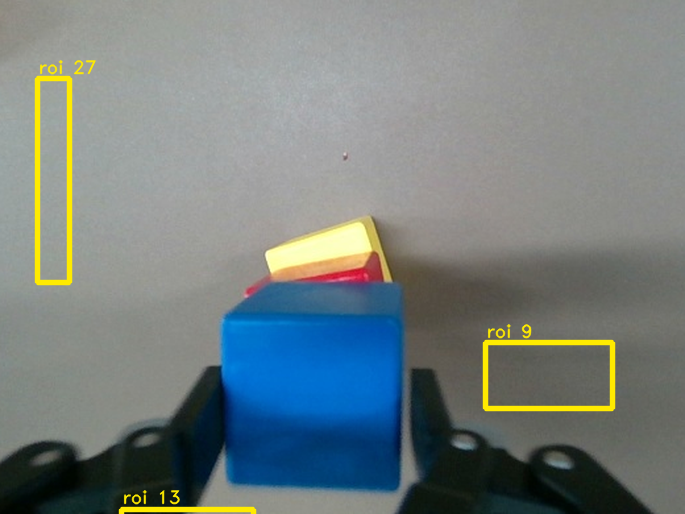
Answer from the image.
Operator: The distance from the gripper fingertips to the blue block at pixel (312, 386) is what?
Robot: 2.5 centimetres
